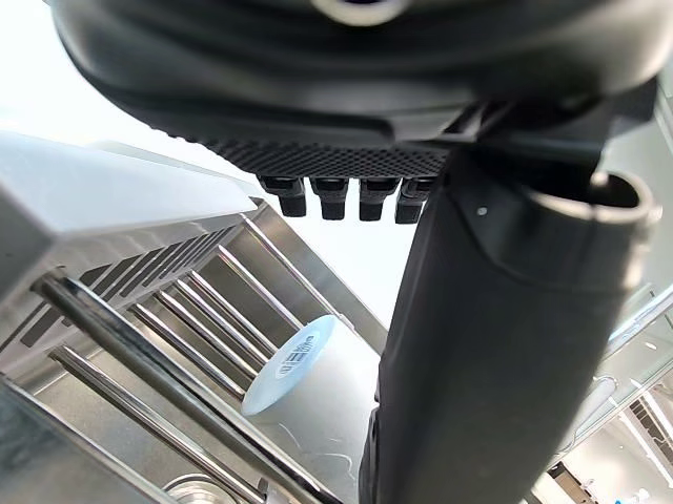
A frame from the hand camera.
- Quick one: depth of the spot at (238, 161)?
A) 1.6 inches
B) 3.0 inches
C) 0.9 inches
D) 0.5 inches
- B
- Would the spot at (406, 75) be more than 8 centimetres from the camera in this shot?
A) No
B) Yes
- A
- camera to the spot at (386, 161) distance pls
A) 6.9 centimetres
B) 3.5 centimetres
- A
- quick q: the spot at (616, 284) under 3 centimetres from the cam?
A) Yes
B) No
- B
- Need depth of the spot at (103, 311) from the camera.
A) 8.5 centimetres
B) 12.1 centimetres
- A
